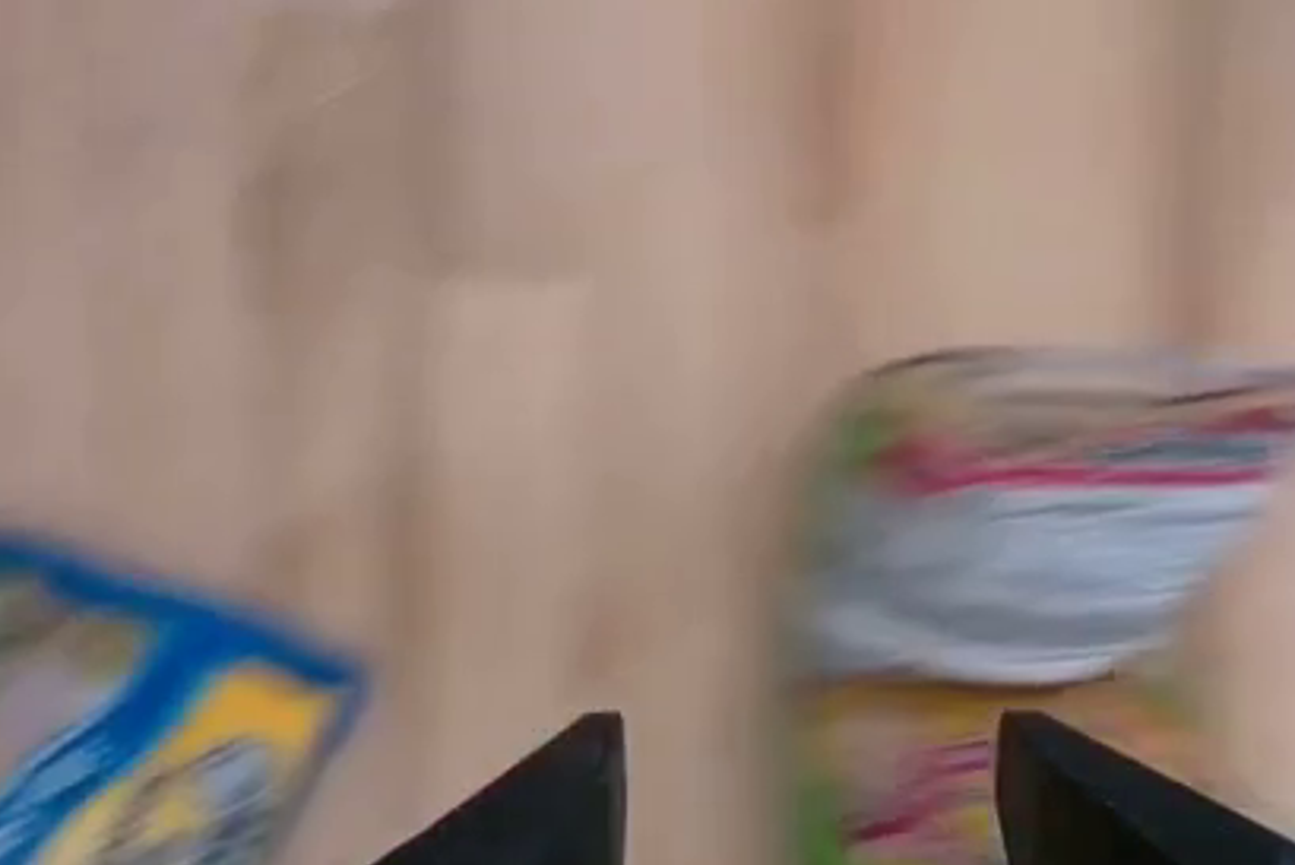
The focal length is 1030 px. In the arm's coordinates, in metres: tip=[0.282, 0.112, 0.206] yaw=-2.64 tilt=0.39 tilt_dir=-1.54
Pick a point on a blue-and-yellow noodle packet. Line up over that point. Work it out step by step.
Blue-and-yellow noodle packet: pixel (26, 806)
Spot straight below the gripper: (634, 623)
Offset right in the image ≈ -0.166 m
Offset up in the image ≈ -0.046 m
Image right, in the arm's axes = (cos(yaw), sin(yaw)) = (cos(-2.64), sin(-2.64)) = (-0.877, -0.481)
Image up, in the arm's axes = (-sin(yaw), cos(yaw)) = (0.481, -0.877)
Move = offset right × image right + offset up × image up = -0.166 × (-0.877, -0.481) + (-0.046) × (0.481, -0.877) = (0.123, 0.120) m
Goal = tip + move = (0.282, 0.112) + (0.123, 0.120) = (0.405, 0.232) m
Length of the move = √(0.123² + 0.120²) = 0.172 m
Lined up before moving (within 0.02 m)? 0.172 ≥ 0.02, so no
